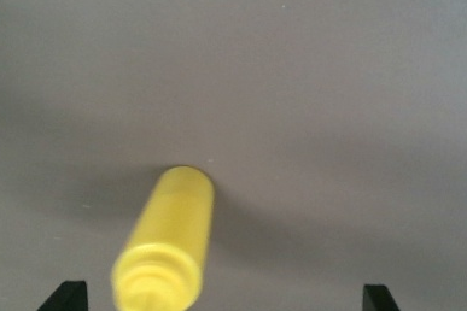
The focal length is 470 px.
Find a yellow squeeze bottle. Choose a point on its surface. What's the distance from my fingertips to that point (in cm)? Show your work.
Where the fingertips would meet: at (229, 294), depth ~ 16.4 cm
Yellow squeeze bottle: at (158, 267), depth ~ 24.9 cm
Forward = object depth - fingertip depth = 24.9 - 16.4 = 8.5 cm
Right of the fingertips ~ -4.3 cm
Down from the fingertips ~ 1.6 cm
Total distance = sqrt(forward**2 + right**2 + down**2) = sqrt(8.5**2 + (-4.3)**2 + 1.6**2) = 9.7 cm
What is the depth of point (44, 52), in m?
0.36
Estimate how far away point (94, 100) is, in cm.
37.0
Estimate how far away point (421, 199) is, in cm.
39.6
